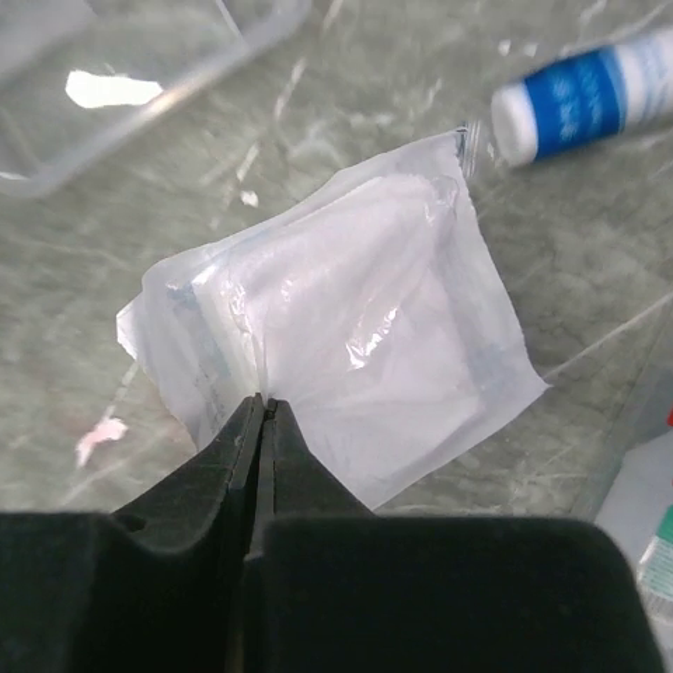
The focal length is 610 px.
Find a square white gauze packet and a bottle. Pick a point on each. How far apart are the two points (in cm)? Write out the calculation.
Square white gauze packet: pixel (337, 311), depth ≈ 16.4 cm
Bottle: pixel (642, 80), depth ≈ 21.6 cm
Offset in the image plane ≈ 14.2 cm
Depth offset = 21.6 - 16.4 = 5.2 cm
Distance = √(offset in the image plane² + depth offset²) = √(14.2² + 5.2²) = 15.1 cm
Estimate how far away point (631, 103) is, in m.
0.22
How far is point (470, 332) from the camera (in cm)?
17.6
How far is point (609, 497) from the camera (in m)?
0.26
